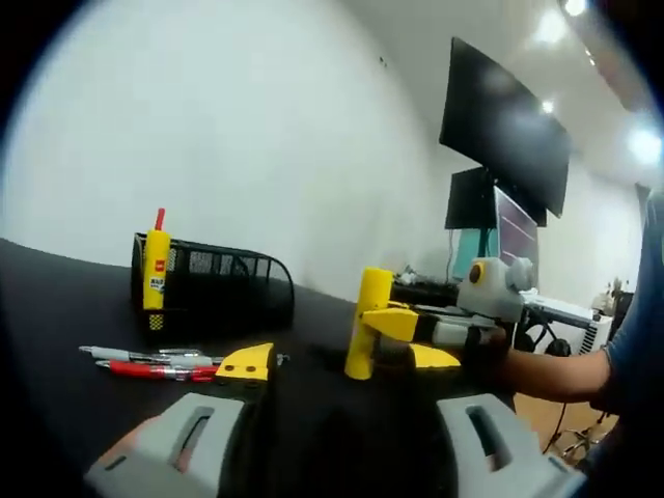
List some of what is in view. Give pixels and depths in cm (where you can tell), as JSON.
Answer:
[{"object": "black table", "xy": [62, 311]}, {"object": "yellow glue stick", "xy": [156, 270], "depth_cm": 16.9}, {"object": "silver pen", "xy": [145, 355]}, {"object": "black mesh holder", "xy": [218, 285]}]

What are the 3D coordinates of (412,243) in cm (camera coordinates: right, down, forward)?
(63.2, -4.6, 174.7)

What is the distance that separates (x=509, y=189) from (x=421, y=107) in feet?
5.517

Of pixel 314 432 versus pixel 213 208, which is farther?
pixel 213 208

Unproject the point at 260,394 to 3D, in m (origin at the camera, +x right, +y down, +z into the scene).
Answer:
(-0.028, 0.055, 0.066)

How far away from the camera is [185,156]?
42.5 cm

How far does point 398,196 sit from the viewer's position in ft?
4.739

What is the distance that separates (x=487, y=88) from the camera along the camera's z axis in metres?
0.358

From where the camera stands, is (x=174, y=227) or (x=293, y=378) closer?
(x=293, y=378)

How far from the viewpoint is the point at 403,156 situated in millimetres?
1435

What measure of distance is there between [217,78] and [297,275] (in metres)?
0.739

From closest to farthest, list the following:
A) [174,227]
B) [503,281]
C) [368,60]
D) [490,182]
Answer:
[503,281]
[174,227]
[490,182]
[368,60]

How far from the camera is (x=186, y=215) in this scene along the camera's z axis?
1.517 ft

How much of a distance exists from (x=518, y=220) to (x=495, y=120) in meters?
0.274

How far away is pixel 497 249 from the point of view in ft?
1.253

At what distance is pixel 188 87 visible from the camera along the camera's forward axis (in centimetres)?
36.1

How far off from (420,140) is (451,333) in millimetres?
1993

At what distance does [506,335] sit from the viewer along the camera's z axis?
159 mm
